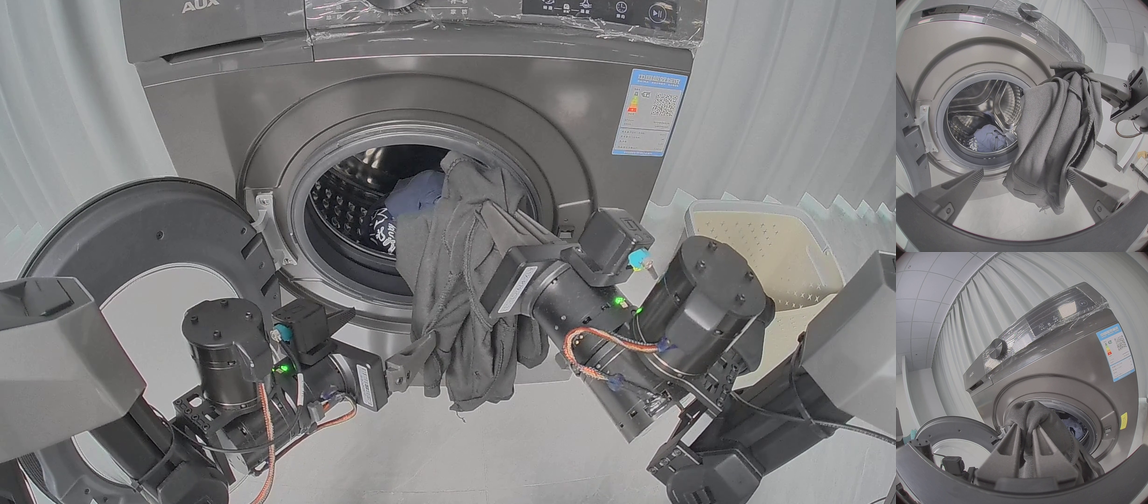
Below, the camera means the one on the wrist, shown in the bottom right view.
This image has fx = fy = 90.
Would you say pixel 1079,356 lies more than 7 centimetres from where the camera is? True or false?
True
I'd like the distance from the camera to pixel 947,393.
About 197 centimetres
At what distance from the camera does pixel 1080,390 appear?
About 17 centimetres
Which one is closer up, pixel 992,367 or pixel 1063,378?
Pixel 1063,378
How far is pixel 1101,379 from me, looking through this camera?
About 14 centimetres
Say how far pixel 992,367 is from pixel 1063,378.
About 20 centimetres
